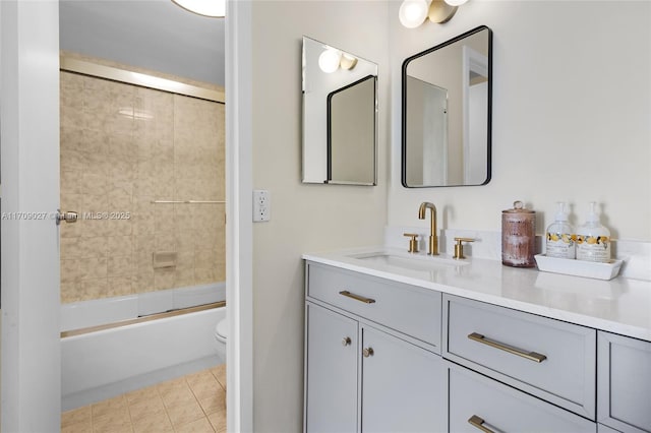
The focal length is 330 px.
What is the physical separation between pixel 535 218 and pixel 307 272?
0.93 meters

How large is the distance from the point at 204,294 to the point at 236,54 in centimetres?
242

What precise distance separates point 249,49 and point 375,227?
1013 mm

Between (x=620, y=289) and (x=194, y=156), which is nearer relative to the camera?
(x=620, y=289)

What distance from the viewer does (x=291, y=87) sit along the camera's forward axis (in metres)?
1.41

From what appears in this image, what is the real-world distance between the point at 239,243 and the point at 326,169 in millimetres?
530

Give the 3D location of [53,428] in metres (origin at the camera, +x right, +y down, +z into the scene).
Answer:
(-1.06, 0.82, 1.28)

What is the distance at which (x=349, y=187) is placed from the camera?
5.33 ft

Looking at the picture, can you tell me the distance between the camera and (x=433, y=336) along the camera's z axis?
97cm

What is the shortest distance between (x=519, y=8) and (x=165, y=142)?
9.08 feet

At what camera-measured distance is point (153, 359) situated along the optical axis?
2.06 m

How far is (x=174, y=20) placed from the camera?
2.16m

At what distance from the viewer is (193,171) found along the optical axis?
10.3 ft

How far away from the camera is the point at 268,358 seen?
136cm

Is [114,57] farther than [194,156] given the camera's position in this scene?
No

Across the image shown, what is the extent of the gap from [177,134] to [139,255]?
3.72ft

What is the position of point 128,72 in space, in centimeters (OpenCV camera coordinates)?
(-160, -117, 268)

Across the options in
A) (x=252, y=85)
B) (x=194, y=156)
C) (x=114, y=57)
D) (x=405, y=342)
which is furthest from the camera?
(x=194, y=156)

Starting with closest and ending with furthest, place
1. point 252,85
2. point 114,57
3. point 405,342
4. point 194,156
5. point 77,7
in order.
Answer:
point 405,342 < point 252,85 < point 77,7 < point 114,57 < point 194,156

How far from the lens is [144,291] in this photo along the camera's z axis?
2.86 meters

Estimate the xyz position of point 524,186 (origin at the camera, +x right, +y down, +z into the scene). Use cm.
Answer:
(78, -12, 129)

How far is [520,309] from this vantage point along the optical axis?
2.54 feet

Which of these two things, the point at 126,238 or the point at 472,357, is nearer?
the point at 472,357
